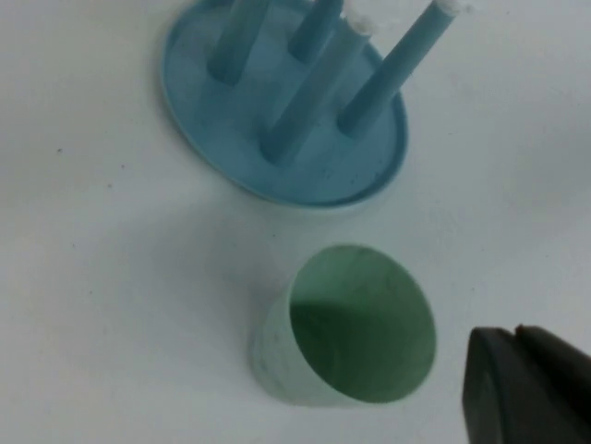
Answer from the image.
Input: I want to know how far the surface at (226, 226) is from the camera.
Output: Roughly 35.5cm from the viewpoint.
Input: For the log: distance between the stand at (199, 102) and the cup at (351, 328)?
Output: Looks like 18.3cm.
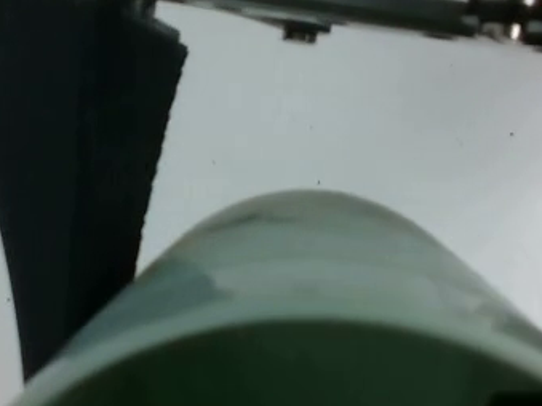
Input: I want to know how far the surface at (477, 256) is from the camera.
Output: Roughly 43.6cm from the viewpoint.
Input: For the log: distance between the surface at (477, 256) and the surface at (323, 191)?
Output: Looks like 7.6cm.
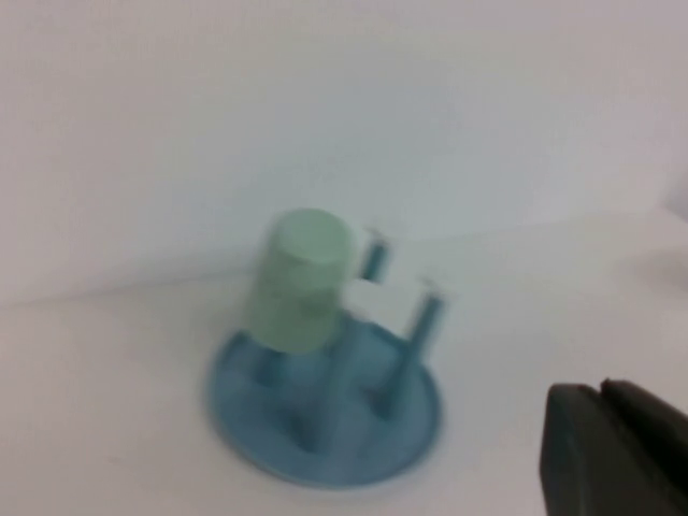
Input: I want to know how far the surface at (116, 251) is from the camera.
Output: Roughly 53.5cm from the viewpoint.
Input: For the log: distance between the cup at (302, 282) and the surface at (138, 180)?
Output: Looks like 16.6cm.
